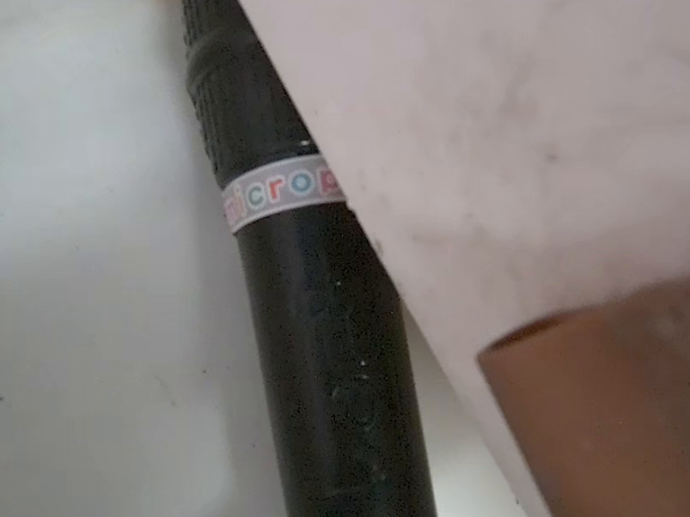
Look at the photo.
Determine the distance from the spot at pixel (x=351, y=280) to the spot at pixel (x=83, y=100). (in m)
0.082

How far does the camera sit from the spot at pixel (x=110, y=388)? (in m)
0.136

Range to the spot at pixel (x=83, y=100)? (in m)
0.149

what is distance of the spot at pixel (x=198, y=418) to the camera
(in m)
0.139

